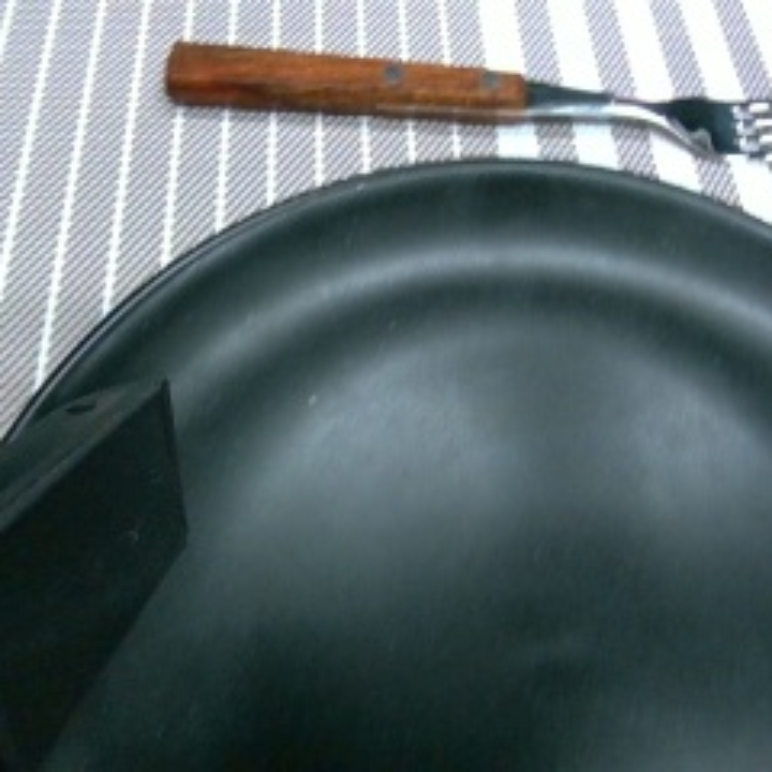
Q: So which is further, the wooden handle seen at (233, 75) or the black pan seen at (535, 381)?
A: the wooden handle
